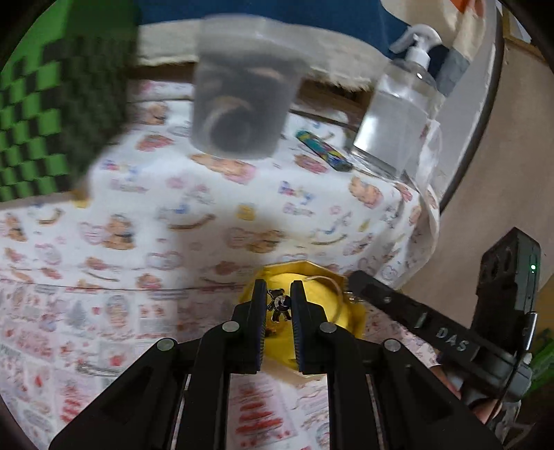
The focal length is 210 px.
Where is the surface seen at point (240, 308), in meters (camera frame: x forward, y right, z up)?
(0.097, -0.017, -0.038)

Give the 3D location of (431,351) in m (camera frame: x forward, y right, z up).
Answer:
(0.218, 0.235, -0.181)

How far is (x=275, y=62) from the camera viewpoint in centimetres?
10.4

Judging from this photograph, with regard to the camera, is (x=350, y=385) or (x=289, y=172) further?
(x=289, y=172)

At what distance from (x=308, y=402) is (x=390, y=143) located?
0.946 ft

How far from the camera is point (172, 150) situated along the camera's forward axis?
130 mm

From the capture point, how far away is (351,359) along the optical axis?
5.9 centimetres

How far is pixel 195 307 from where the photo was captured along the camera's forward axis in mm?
197

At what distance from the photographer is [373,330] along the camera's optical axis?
23.5 cm

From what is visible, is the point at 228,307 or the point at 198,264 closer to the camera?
the point at 198,264

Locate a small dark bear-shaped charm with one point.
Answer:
[279, 306]

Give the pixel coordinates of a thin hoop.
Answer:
(327, 282)

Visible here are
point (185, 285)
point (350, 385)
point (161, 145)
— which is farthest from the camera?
point (185, 285)

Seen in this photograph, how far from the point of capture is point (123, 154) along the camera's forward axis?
117 millimetres

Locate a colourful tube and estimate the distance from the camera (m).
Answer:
[324,151], 0.196 m

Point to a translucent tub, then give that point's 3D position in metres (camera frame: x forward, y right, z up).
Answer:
(242, 97), at (0.119, -0.022, 0.088)

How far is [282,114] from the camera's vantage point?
0.142 meters

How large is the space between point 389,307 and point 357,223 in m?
0.100

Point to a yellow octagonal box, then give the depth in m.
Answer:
(350, 313), 0.200 m

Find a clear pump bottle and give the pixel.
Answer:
[398,114]

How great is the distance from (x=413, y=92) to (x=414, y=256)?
24.7cm

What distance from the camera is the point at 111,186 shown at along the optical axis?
11.0 cm

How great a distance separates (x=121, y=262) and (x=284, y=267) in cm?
16.5
